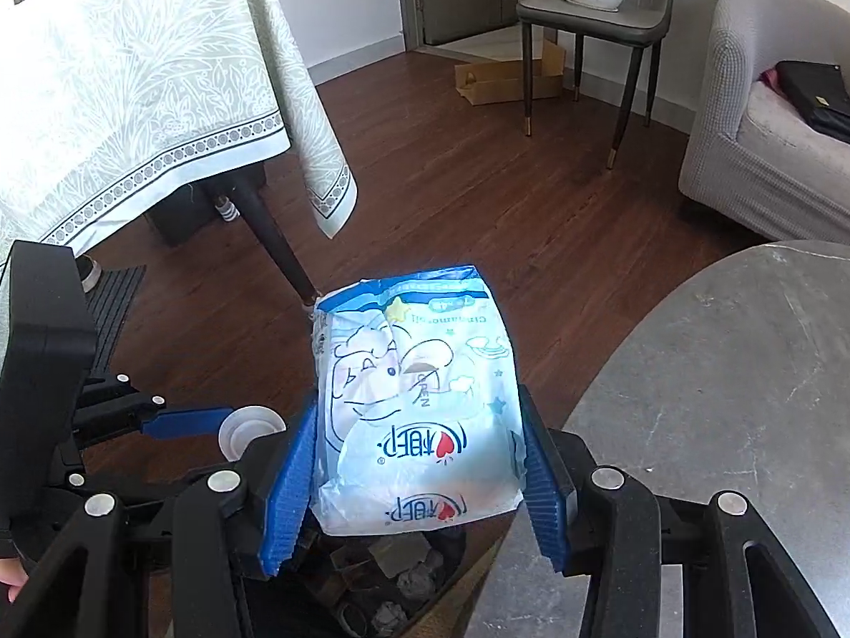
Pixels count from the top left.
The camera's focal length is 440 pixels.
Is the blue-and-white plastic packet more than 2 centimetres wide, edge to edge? Yes.
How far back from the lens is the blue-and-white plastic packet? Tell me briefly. 10.4 centimetres.
